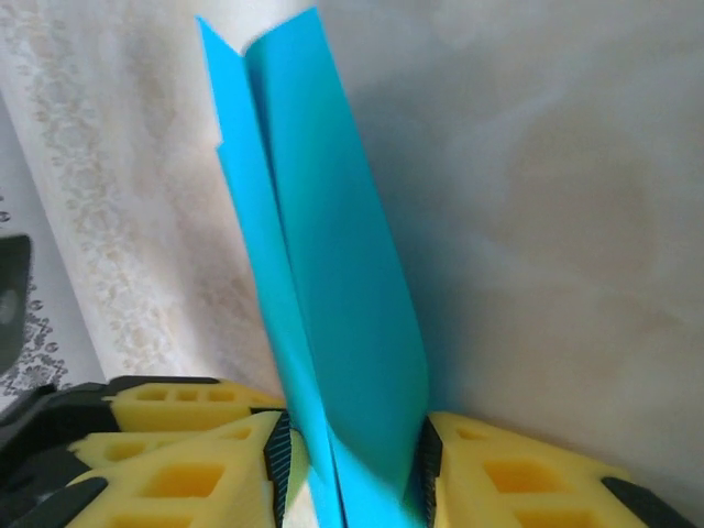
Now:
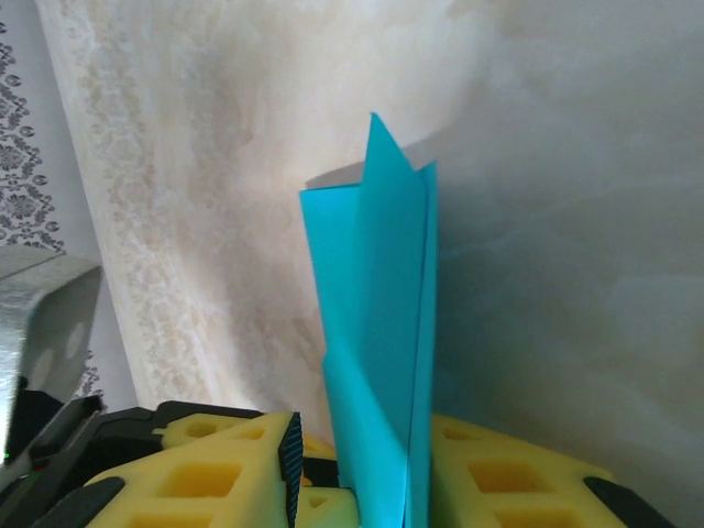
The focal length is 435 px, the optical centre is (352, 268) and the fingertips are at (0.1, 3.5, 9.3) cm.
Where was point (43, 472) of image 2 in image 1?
out of view
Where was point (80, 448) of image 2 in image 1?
[29, 416]
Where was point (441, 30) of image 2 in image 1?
out of view
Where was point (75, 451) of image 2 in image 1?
[23, 419]
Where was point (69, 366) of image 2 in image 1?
[8, 336]
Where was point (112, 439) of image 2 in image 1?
[62, 408]
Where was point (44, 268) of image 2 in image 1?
out of view
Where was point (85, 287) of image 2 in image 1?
[12, 257]
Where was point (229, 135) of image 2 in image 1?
[157, 119]
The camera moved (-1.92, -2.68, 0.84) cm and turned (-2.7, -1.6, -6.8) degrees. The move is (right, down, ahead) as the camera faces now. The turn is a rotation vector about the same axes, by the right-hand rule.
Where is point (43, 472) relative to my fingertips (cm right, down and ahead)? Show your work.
Same point in image 1: out of view, so can't triangulate
Depth by eye ≈ 12.1 cm
Right of the camera ≈ -8.7 cm
Down from the camera ≈ 5.8 cm
Offset = (right, down, depth) - fingertips = (-8.7, 5.8, 12.1) - (0.1, 3.5, 9.3) = (-8.8, 2.3, 2.8) cm
Between the fingers? no
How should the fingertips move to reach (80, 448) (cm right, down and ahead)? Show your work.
Same point in image 1: (29, 416)
Lens distortion: small
Without the rotation = (29, 416) rotated by (2.7, 1.6, 6.8) degrees = (38, 354)
Shift in y = 354 - 448 = -94 px
Pixels from centre = 354 - 268 = 86 px
Depth = (focal length * move down - pixels from centre * move ahead) / shift = (435 * (-2.68) - 86 * 0.84) / (-94) = (-1165.8 - 72.24) / (-94) = -1238.04 / (-94) = 13.2 cm
Right of the camera ≈ -8.4 cm
Down from the camera ≈ 5.5 cm
Offset = (right, down, depth) - fingertips = (-8.4, 5.5, 13.2) - (0.1, 3.5, 9.3) = (-8.5, 2.0, 3.9) cm
Between the fingers? no
